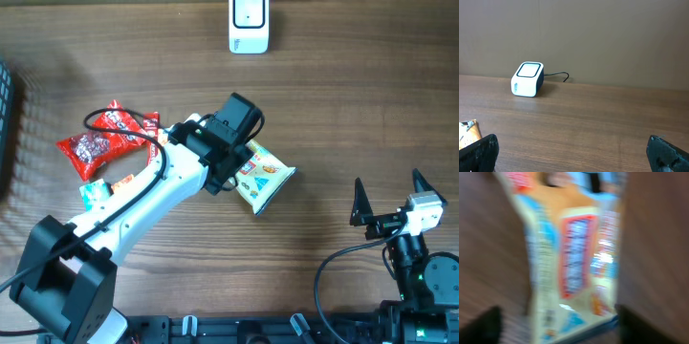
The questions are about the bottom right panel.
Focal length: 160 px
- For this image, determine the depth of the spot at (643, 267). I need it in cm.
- Around 22.7 cm.
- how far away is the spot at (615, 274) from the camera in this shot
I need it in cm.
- That's 21.6 cm.
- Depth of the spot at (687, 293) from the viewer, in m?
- Somewhere near 0.274 m.
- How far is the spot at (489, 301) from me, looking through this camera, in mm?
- Depth: 173 mm.
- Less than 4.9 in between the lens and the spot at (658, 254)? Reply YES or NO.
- NO
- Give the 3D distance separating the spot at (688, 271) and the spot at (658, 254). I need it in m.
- Around 0.072 m.
